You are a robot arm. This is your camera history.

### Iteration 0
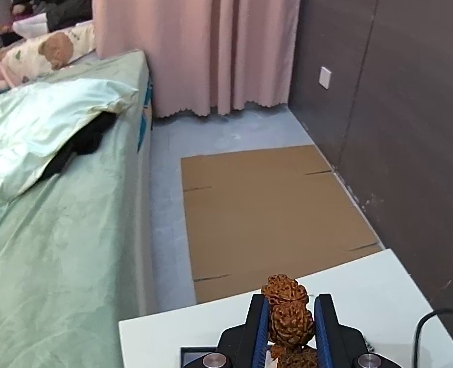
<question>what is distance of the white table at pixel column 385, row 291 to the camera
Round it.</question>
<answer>38 centimeters.</answer>

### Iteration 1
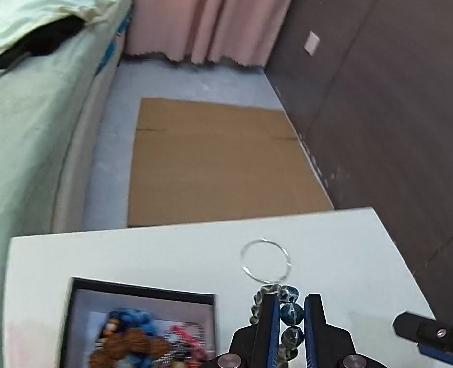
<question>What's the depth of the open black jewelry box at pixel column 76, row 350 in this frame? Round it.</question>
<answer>17 centimeters.</answer>

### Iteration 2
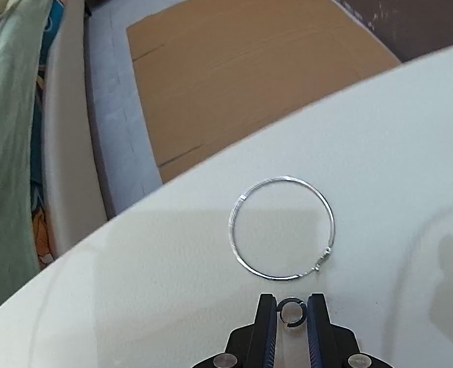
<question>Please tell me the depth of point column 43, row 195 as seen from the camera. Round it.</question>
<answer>42 centimeters.</answer>
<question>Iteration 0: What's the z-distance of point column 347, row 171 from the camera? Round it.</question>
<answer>120 centimeters.</answer>
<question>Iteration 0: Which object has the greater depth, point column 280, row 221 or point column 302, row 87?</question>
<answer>Point column 302, row 87.</answer>
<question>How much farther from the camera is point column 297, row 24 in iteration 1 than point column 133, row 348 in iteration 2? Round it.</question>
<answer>119 centimeters.</answer>
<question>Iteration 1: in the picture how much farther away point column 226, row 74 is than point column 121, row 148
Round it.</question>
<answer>56 centimeters.</answer>
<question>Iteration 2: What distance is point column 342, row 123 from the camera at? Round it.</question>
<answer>15 centimeters.</answer>
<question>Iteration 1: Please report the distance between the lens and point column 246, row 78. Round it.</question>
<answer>160 centimeters.</answer>
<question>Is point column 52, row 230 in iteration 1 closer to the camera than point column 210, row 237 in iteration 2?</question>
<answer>No.</answer>
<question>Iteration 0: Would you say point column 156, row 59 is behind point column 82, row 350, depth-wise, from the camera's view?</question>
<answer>Yes.</answer>
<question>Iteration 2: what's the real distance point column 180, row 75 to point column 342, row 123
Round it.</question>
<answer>74 centimeters.</answer>
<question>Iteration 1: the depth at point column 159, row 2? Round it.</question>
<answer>125 centimeters.</answer>
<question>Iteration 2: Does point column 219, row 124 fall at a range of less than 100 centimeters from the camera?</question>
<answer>Yes.</answer>
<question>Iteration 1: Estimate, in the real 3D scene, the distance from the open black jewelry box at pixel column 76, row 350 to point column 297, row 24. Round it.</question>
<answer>153 centimeters.</answer>
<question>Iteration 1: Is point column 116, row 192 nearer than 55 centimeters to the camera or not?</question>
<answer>No.</answer>
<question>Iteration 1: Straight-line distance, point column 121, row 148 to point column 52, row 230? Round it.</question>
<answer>60 centimeters.</answer>
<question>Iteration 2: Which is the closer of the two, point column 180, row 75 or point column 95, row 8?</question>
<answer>Point column 180, row 75.</answer>
